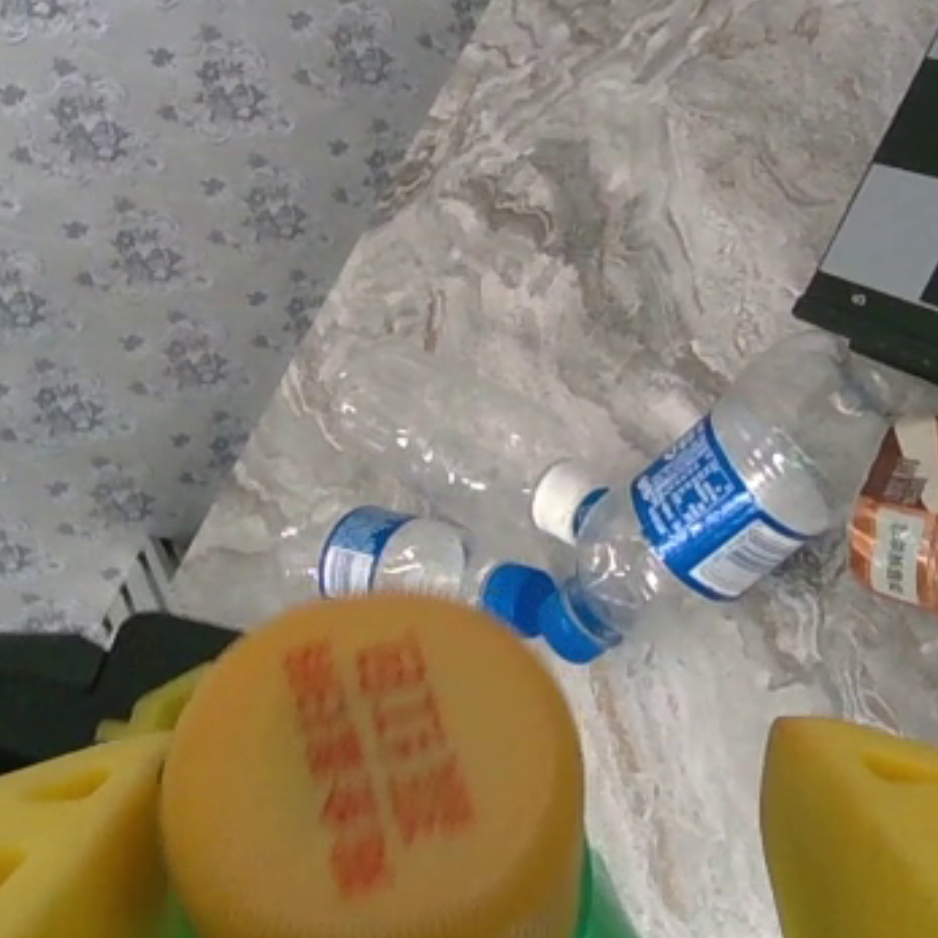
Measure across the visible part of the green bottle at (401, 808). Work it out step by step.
Actual size ≈ 3.2 cm
Edge pixels: (160, 808), (582, 808)
Size in pixels = 582 - 160 = 422 px
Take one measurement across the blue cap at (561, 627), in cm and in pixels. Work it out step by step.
Actual size ≈ 2.7 cm
Edge pixels: (541, 608), (591, 657)
Size in pixels = √((591 - 541)² + (657 - 608)²) = 70 px
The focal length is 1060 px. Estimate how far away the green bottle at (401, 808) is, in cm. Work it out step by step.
Distance from the camera = focal length × actual size / size in pixels = 1060 × 3.2 / 422 = 8.0 cm
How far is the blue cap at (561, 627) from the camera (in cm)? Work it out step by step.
Distance from the camera = focal length × actual size / size in pixels = 1060 × 2.7 / 70 = 40.9 cm
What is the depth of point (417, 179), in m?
0.638
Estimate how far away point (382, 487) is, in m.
0.579
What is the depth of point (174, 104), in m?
0.631
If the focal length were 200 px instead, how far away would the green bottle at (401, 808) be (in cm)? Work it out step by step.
Distance from the camera = focal length × actual size / size in pixels = 200 × 3.2 / 422 = 1.5 cm
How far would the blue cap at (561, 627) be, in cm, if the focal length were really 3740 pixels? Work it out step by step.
Distance from the camera = focal length × actual size / size in pixels = 3740 × 2.7 / 70 = 144.3 cm
